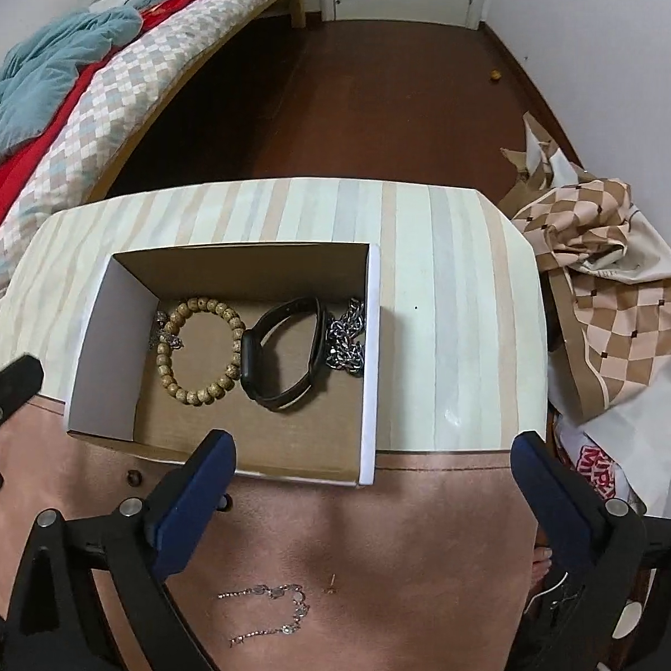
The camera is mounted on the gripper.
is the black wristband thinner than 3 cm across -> No
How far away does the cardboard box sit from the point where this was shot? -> It's roughly 18.6 cm from the lens.
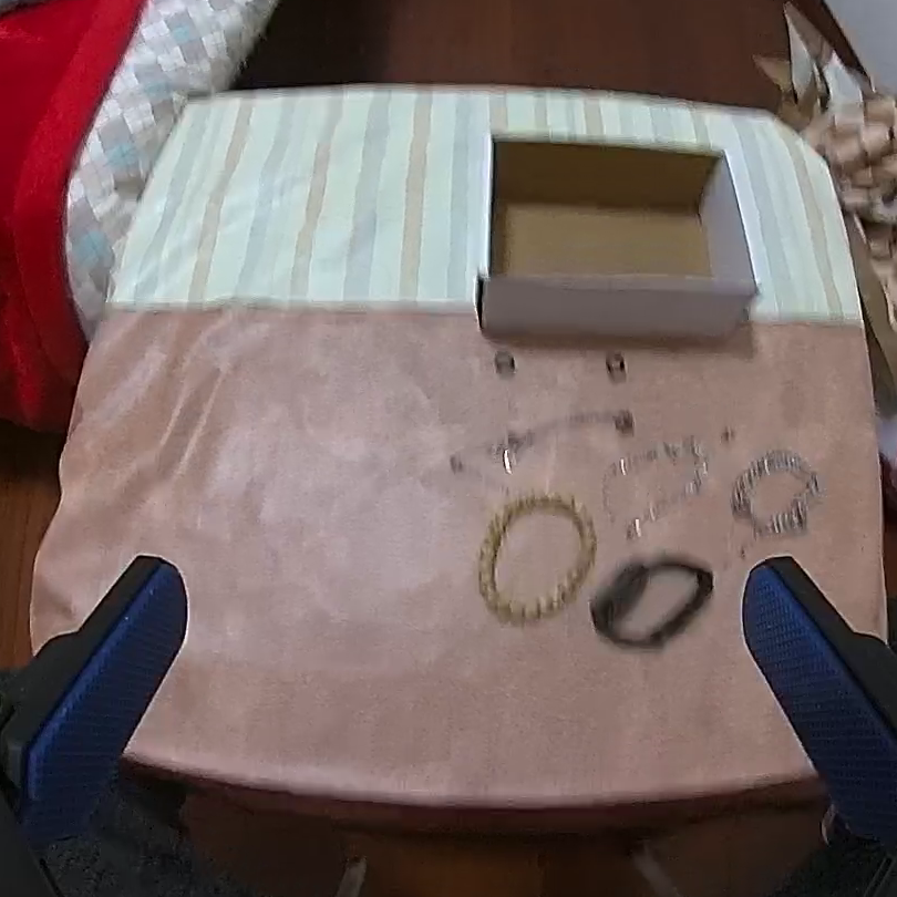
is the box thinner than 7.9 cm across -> No
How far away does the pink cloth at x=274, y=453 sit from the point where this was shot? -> It's roughly 42.7 cm from the lens.
